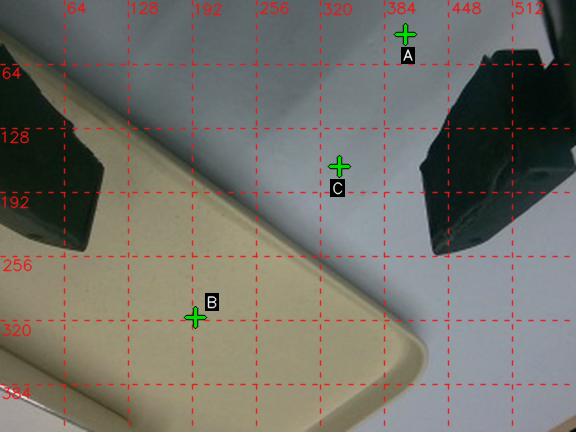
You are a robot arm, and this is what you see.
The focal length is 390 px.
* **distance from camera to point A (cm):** 13.2
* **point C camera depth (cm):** 15.3
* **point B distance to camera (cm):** 17.3
